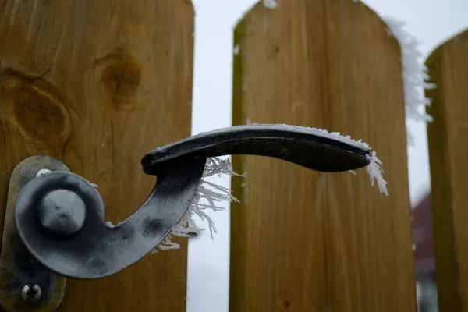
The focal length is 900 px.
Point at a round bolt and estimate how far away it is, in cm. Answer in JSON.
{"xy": [62, 212], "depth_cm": 31.7}
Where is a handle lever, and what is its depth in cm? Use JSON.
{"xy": [177, 171], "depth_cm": 33.8}
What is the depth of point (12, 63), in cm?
38.4
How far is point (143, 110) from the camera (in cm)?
41.8
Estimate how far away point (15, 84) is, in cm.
38.6
